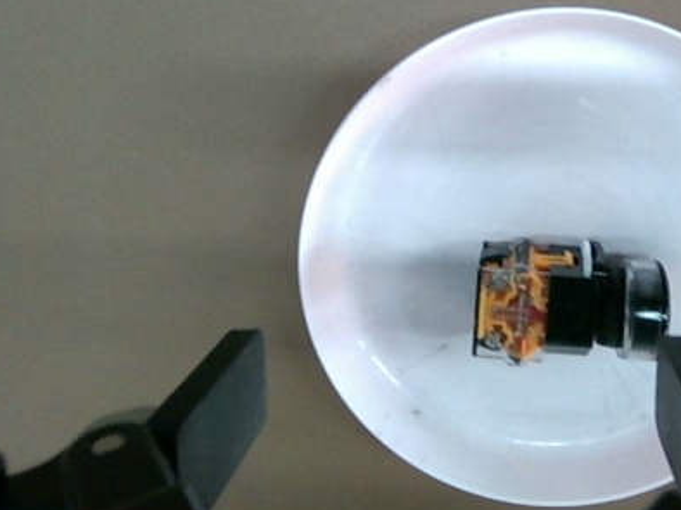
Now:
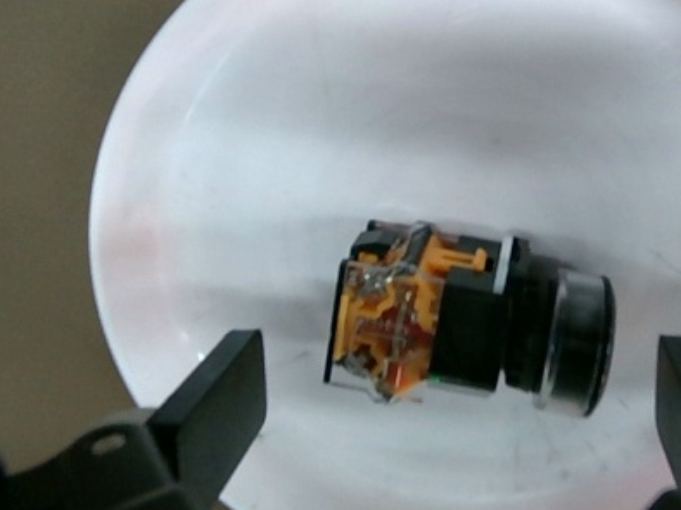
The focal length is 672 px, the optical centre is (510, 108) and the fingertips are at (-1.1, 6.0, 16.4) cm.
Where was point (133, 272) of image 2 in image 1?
[326, 296]
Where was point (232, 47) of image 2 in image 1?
[379, 132]
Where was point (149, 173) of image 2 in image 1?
[330, 226]
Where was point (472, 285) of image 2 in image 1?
[568, 275]
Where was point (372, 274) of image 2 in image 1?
[499, 274]
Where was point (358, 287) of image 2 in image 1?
[490, 285]
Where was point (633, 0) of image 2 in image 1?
[653, 67]
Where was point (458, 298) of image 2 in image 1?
[561, 284]
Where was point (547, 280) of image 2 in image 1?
[617, 268]
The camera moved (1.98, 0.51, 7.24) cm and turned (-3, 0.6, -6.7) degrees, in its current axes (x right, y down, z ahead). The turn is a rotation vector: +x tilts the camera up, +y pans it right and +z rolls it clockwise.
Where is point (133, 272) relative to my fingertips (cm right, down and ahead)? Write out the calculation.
Match in image 1: (326, 296)
Lens distortion: small
Corrected for the turn = (326, 296) rotated by (3, -0.6, 6.7) degrees = (302, 236)
Disparity in x = 302 - 133 = 169 px
Pixels from centre = 302 - 510 = -208 px
Depth = (focal length * move right - pixels from centre * move ahead) / disparity = (672 * 1.98 - (-208) * 7.24) / 169 = (1330.56 - (-1505.92)) / 169 = 2836.48 / 169 = 16.8 cm
Right of the camera = (x - centre x) * depth / focal length = (133 - 510) * 16.8 / 672 = -9.4 cm
Down from the camera = (y - centre y) * depth / focal length = (272 - 108) * 16.8 / 672 = 4.1 cm
Offset = (right, down, depth) - fingertips = (-9.4, 4.1, 16.8) - (-1.1, 6.0, 16.4) = (-8.3, -1.9, 0.4) cm
Between the fingers? no
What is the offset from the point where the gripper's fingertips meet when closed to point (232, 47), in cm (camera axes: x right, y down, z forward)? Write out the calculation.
Match in image 1: (379, 132)
Lens distortion: small
Corrected for the turn = (379, 132) rotated by (3, -0.6, 6.7) degrees = (372, 81)
Disparity in x = 372 - 232 = 140 px
Pixels from centre = 372 - 510 = -138 px
Depth = (focal length * move right - pixels from centre * move ahead) / disparity = (672 * 1.98 - (-138) * 7.24) / 140 = (1330.56 - (-999.12)) / 140 = 2329.68 / 140 = 16.6 cm
Right of the camera = (x - centre x) * depth / focal length = (232 - 510) * 16.6 / 672 = -6.9 cm
Down from the camera = (y - centre y) * depth / focal length = (47 - 108) * 16.6 / 672 = -1.5 cm
Offset = (right, down, depth) - fingertips = (-6.9, -1.5, 16.6) - (-1.1, 6.0, 16.4) = (-5.8, -7.5, 0.2) cm
Between the fingers? no
